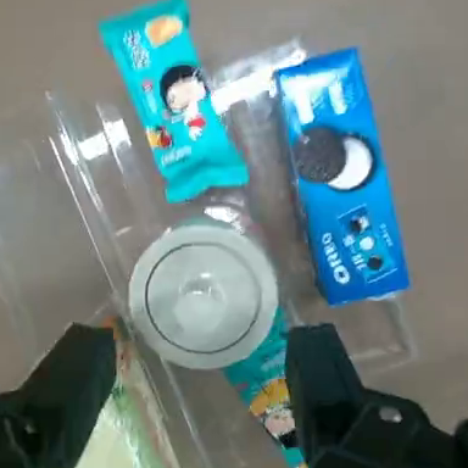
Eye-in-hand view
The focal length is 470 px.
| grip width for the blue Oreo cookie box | 6.4cm |
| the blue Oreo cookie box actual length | 17.4cm |
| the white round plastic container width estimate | 7.7cm |
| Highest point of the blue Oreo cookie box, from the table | 8.5cm |
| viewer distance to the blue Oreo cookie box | 33.1cm |
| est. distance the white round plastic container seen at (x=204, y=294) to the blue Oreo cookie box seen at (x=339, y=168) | 14.2cm |
